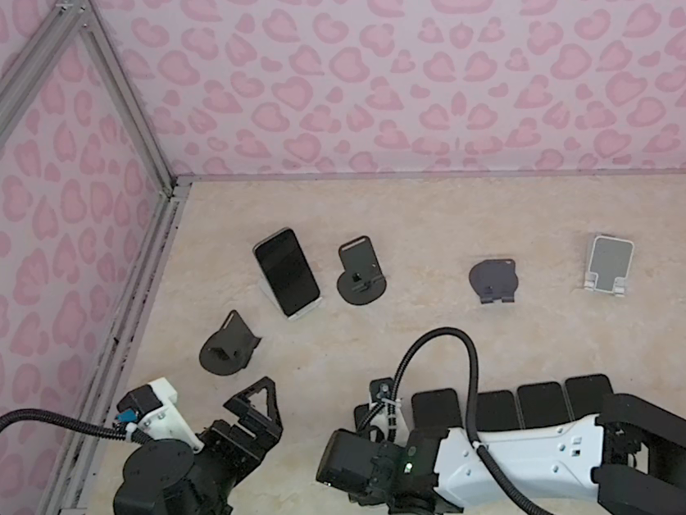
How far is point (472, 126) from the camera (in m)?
1.173
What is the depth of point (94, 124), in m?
1.021
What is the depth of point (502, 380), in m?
0.954
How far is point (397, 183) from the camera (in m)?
1.220
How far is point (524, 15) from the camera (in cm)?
100.7
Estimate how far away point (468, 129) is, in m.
1.179
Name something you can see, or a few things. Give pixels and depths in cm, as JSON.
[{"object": "dark round front phone stand", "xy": [229, 351], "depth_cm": 92.2}, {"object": "aluminium diagonal frame beam", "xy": [15, 84], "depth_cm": 79.1}]
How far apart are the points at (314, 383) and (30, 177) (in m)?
0.505
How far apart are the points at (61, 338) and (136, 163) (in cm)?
36.9
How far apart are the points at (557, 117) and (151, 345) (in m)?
0.824
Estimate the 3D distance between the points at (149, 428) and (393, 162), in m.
0.737
